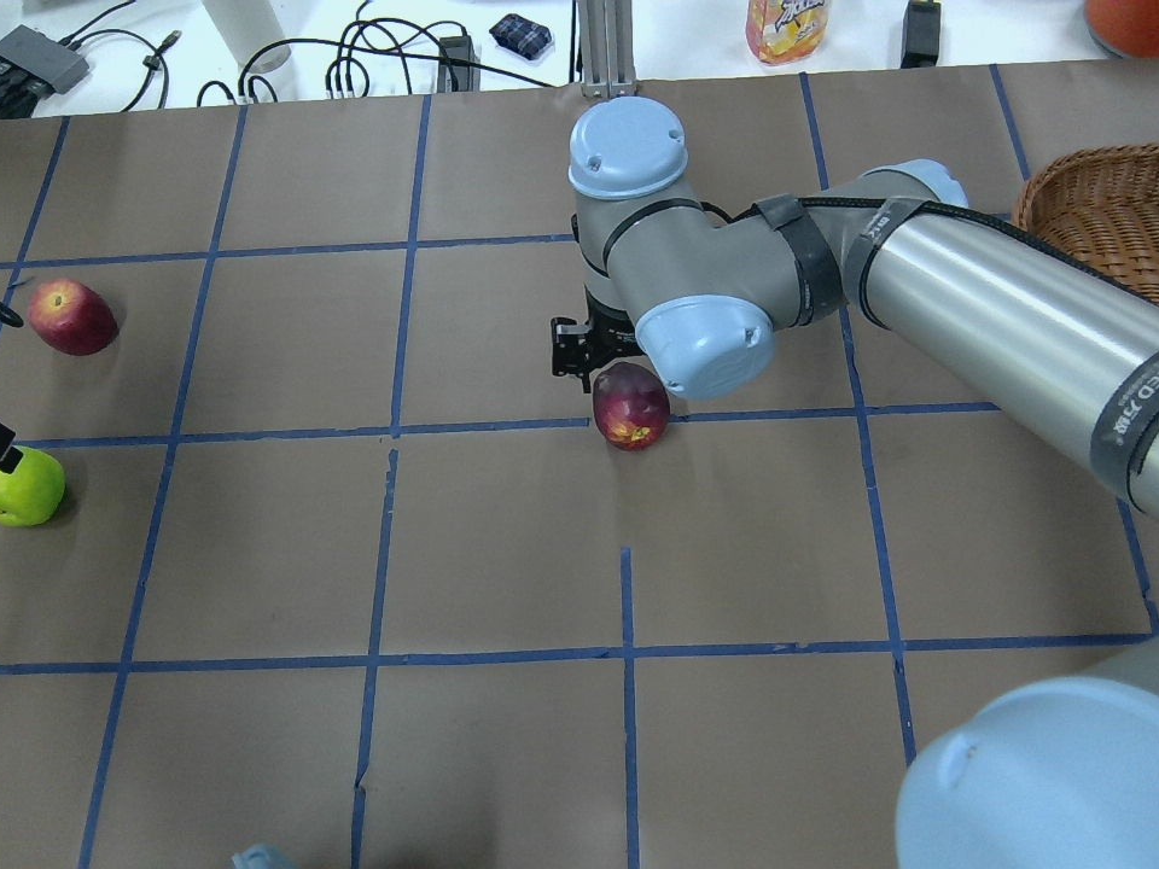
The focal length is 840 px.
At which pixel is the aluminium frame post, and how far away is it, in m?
(607, 65), 1.025 m
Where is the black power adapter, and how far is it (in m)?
(920, 46), 1.152 m
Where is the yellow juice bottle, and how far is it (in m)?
(778, 31), 1.144 m
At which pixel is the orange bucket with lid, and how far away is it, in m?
(1134, 28), 1.105 m
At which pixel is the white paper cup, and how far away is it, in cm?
(248, 27), 116.7 cm
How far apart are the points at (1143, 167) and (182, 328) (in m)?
1.08
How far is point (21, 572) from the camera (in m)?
0.85
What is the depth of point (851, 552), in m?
0.81
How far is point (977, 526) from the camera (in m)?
0.82
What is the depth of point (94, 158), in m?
1.08
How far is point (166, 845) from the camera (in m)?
0.74
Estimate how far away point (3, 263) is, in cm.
102.2
